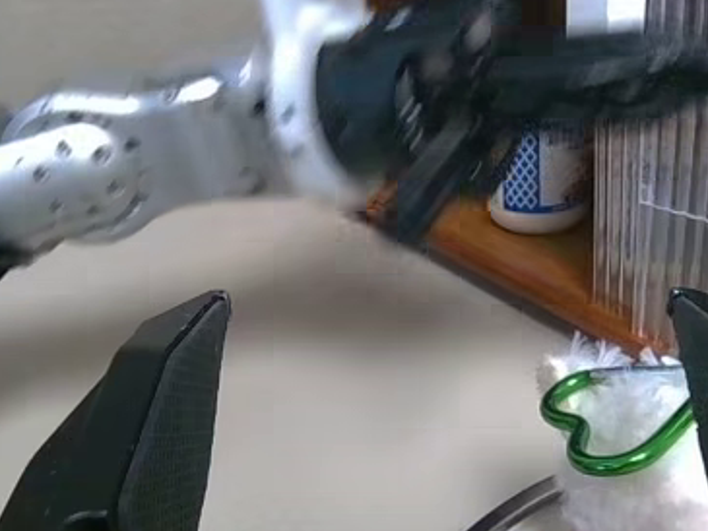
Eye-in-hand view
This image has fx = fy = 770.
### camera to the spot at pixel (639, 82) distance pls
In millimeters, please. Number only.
183

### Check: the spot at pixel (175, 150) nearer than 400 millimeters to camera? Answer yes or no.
Yes.

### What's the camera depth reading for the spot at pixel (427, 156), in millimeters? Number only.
215

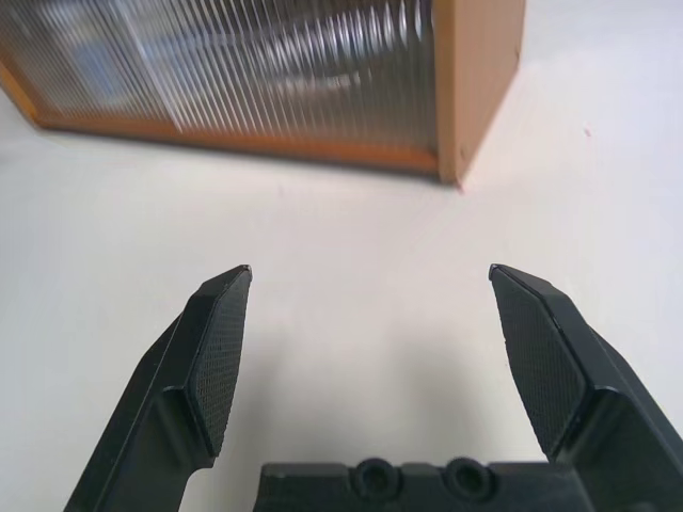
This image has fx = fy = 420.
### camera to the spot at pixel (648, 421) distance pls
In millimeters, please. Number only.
61

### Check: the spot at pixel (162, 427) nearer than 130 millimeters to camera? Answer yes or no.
Yes.

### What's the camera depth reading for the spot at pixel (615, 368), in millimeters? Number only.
68

